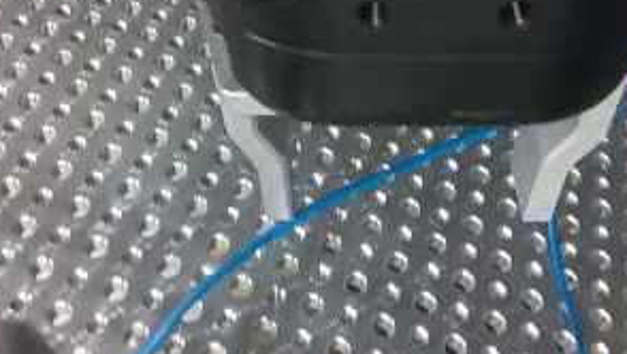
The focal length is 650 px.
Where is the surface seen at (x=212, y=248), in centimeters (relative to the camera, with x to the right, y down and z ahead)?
(-4.0, 2.8, 25.9)

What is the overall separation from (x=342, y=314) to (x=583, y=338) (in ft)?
0.32

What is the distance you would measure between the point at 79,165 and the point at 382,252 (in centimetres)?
12.9

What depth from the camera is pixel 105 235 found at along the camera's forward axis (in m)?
0.26

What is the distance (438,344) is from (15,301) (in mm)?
154

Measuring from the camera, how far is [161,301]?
0.24 meters

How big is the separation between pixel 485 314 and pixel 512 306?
1.3cm

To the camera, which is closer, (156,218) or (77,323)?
(77,323)

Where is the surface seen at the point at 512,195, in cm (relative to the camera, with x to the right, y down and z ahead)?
(9.0, 0.8, 28.8)

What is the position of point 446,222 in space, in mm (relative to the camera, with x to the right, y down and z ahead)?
(58, 20, 277)

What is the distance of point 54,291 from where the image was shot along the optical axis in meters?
0.24

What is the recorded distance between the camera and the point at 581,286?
0.26 m

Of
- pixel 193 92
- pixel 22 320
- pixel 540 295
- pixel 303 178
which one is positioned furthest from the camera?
pixel 193 92

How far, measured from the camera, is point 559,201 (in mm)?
288

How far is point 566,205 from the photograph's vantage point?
287 mm

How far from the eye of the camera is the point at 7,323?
23.4 centimetres

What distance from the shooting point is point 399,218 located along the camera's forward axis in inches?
10.79

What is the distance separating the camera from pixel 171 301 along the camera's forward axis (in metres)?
0.24

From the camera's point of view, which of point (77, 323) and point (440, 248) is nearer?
point (77, 323)

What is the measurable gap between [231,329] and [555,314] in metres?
0.13

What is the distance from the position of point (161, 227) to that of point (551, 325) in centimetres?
16.0

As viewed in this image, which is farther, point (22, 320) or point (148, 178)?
point (148, 178)

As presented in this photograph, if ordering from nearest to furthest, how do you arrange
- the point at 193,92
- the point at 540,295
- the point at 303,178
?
the point at 540,295 → the point at 303,178 → the point at 193,92
